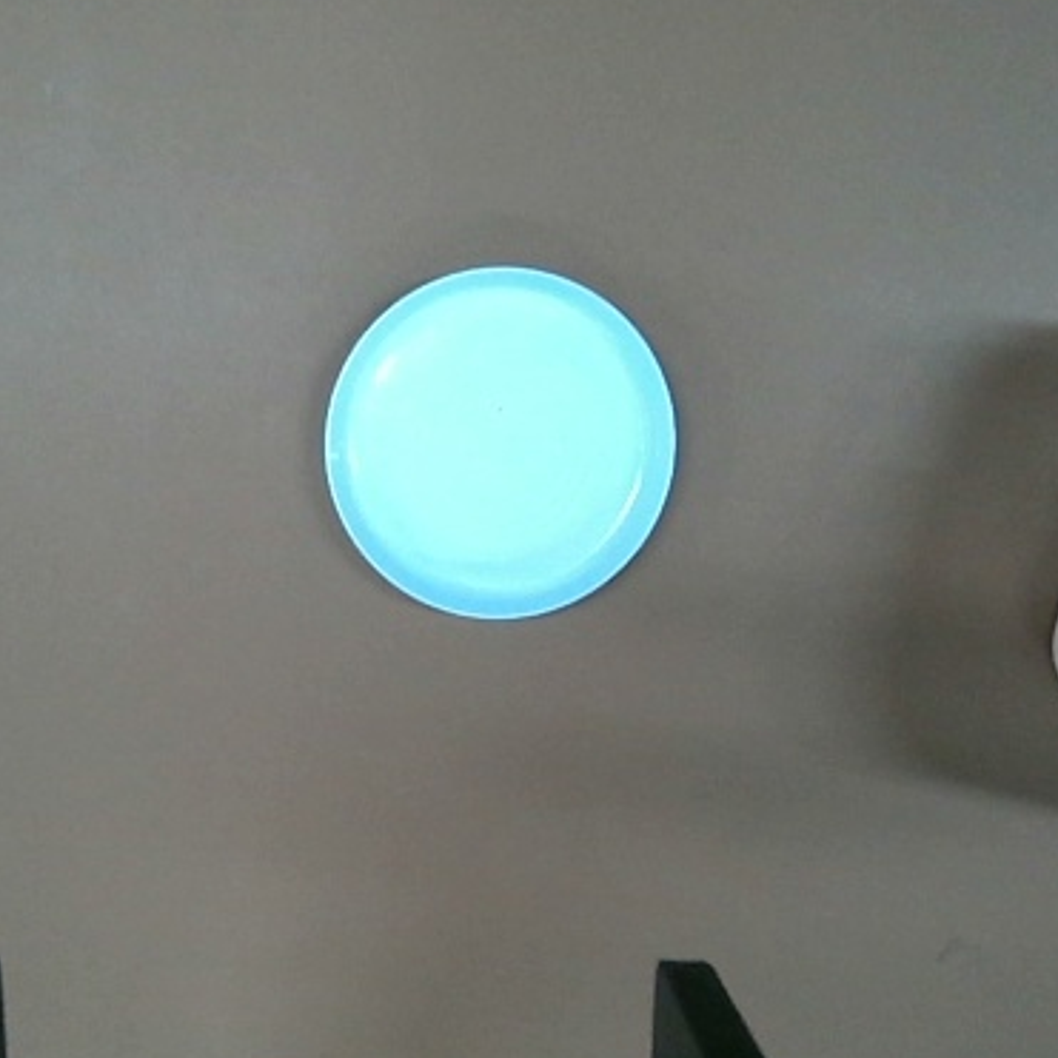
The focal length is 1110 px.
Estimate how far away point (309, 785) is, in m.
0.640
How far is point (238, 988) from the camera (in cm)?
66.3
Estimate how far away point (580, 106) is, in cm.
57.4
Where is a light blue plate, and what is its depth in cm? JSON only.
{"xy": [497, 429], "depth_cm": 59.7}
